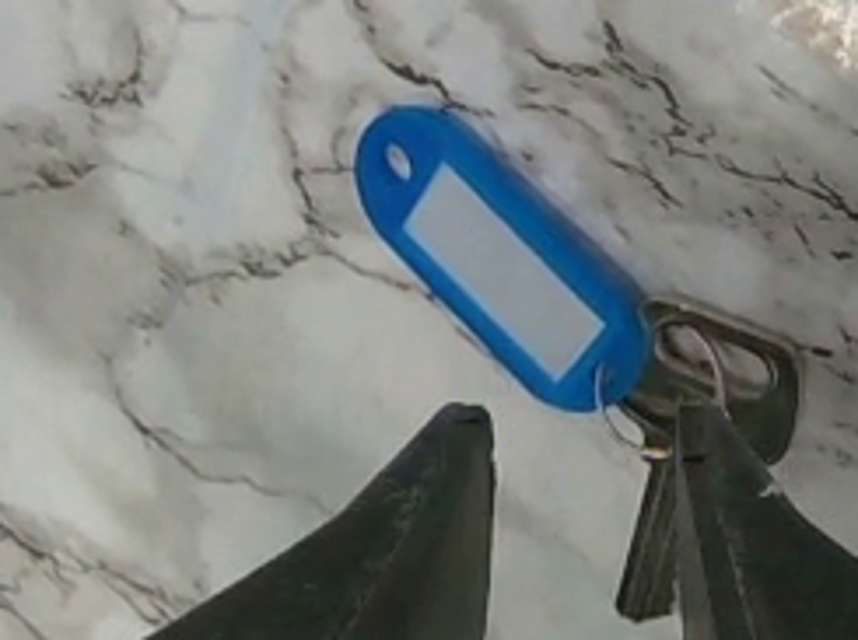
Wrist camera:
Measured point to point, the blue tag near (523, 278) and the silver key near (709, 358) are 2.6 centimeters apart.
Taking its longest dimension, the blue tag near (523, 278) measures about 4.9 centimeters.
The blue tag near (523, 278) is at a depth of 17.6 centimeters.
